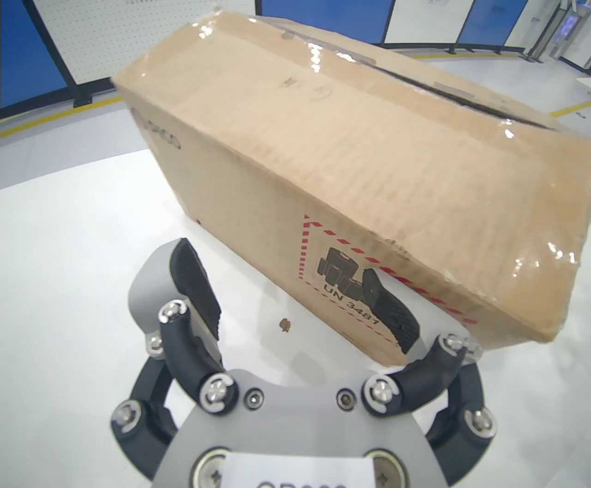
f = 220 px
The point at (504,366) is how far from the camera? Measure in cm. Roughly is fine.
Approximately 22 centimeters.
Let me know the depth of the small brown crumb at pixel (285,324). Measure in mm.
Roughly 227 millimeters from the viewpoint.
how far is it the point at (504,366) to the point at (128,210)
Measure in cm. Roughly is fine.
About 49 centimeters.
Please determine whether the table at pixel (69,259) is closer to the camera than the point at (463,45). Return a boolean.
true
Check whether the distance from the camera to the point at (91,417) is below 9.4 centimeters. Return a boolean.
false
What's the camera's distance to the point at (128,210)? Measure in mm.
Around 293 millimeters.
